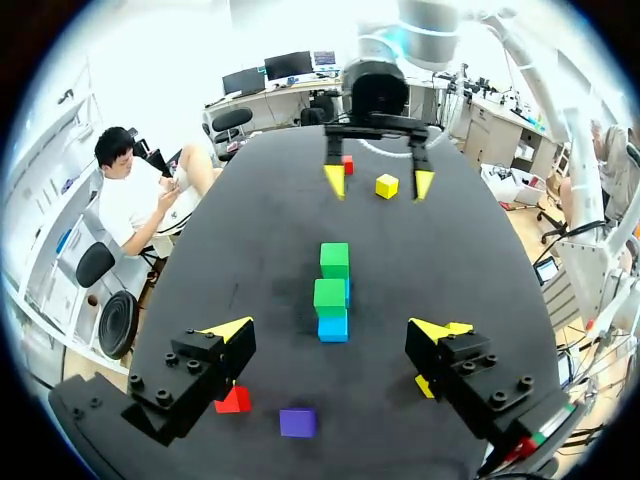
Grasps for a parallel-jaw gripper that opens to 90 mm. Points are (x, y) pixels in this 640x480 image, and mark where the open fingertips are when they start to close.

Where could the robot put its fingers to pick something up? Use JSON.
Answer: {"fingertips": [[309, 314], [356, 312]]}

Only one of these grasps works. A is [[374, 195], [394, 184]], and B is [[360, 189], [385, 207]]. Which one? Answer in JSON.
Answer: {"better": "A", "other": "misses"}

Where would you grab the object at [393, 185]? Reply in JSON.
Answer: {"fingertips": [[371, 183], [402, 198]]}

